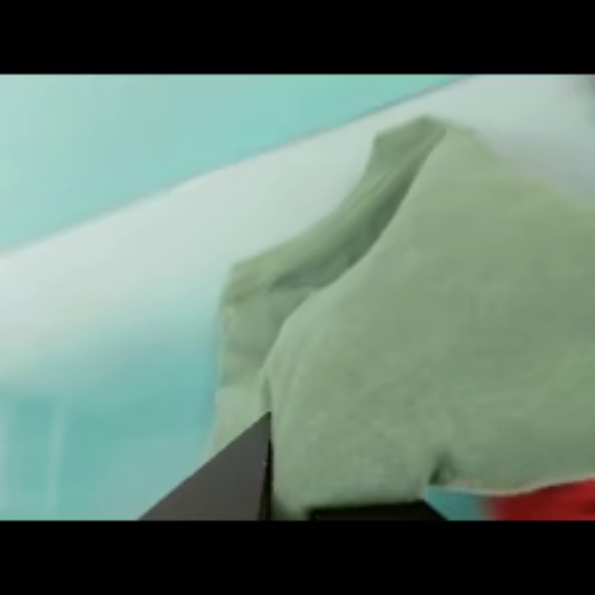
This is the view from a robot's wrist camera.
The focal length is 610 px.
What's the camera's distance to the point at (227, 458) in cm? 13.1 cm
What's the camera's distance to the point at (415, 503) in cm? 10.8 cm
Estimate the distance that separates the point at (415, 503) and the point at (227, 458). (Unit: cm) 4.2 cm
